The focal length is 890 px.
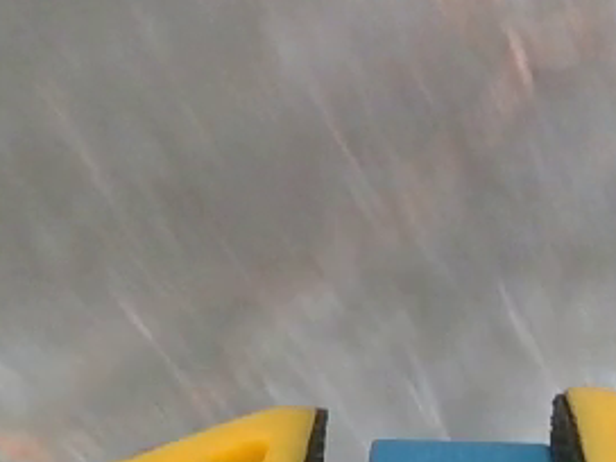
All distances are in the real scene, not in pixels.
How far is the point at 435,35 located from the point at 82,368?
93 mm

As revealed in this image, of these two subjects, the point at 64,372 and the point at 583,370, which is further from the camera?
the point at 64,372

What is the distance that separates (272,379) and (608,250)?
0.220 ft

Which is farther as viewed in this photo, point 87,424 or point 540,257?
point 87,424

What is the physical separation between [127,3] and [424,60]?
0.192 ft

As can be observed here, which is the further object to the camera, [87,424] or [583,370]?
[87,424]

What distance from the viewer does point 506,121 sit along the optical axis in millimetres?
160

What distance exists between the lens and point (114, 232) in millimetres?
178

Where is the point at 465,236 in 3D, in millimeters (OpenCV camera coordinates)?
(29, 1, 164)

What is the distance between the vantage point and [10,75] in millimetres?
179

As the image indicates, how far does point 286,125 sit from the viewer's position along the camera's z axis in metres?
0.169

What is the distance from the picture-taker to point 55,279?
18.2 cm

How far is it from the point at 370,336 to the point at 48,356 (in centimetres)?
6.3

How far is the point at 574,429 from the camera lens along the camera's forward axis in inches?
3.25

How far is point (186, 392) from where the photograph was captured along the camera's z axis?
0.178 m

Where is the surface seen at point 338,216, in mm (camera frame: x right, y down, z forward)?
(6, -3, 169)

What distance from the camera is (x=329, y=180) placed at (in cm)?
16.8

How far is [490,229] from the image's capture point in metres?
0.163

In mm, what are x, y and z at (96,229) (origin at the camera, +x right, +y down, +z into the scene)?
(-40, -1, 179)

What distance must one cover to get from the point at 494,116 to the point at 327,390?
60 mm

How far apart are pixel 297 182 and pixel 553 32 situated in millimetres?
55
